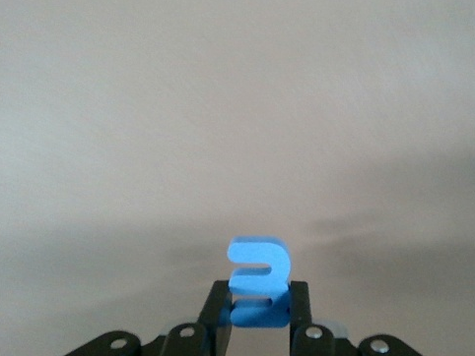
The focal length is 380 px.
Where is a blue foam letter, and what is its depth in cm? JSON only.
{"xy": [268, 312], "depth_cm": 14.9}
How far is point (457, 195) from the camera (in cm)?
22.7
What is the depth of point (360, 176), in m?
0.226
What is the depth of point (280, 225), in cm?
22.7
